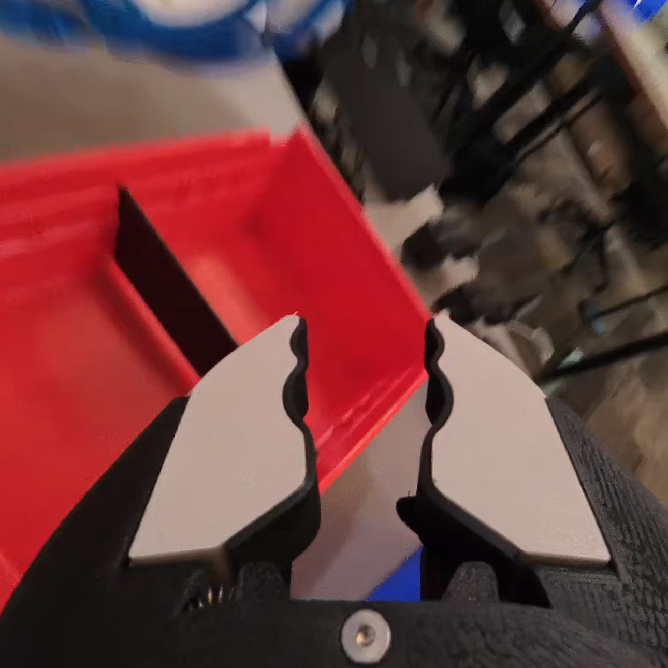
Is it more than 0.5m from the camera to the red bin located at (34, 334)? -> Nope
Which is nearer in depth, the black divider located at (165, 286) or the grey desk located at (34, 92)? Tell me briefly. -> The black divider, it seems.
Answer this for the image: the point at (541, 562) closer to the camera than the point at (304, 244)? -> Yep
